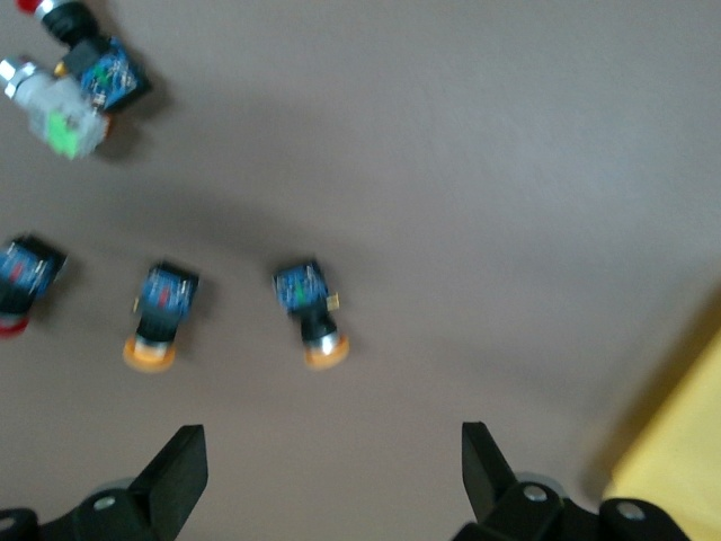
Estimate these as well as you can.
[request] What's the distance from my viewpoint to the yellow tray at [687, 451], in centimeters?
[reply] The camera sees the yellow tray at [687, 451] at a depth of 39.9 cm.
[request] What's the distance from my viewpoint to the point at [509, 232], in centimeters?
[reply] The camera sees the point at [509, 232] at a depth of 33.6 cm.
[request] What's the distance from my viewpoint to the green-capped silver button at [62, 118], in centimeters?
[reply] The camera sees the green-capped silver button at [62, 118] at a depth of 27.7 cm.
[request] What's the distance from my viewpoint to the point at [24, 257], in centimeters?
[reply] The camera sees the point at [24, 257] at a depth of 31.9 cm.
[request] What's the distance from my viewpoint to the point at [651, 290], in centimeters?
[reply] The camera sees the point at [651, 290] at a depth of 34.9 cm.
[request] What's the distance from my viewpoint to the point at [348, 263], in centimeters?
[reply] The camera sees the point at [348, 263] at a depth of 34.6 cm.
